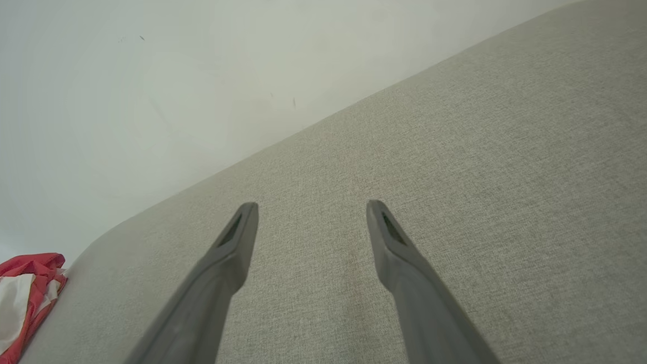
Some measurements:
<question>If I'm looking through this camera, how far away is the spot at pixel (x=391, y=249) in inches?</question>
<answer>Close to 3.3in.</answer>
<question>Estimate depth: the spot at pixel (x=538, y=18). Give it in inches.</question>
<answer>About 14.9in from the camera.</answer>
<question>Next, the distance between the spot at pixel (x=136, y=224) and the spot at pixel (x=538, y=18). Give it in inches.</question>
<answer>I get 28.3in.</answer>
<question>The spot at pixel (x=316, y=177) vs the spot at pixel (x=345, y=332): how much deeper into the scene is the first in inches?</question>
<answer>Approximately 5.2in.</answer>
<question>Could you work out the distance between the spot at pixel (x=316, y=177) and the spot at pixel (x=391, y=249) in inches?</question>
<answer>It comes to 8.6in.</answer>
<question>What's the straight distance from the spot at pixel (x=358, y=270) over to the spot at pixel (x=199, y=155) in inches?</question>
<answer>I get 23.3in.</answer>
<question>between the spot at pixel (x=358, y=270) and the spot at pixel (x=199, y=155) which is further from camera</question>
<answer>The spot at pixel (x=199, y=155) is further.</answer>
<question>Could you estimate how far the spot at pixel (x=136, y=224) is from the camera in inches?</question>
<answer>The depth is 19.2in.</answer>
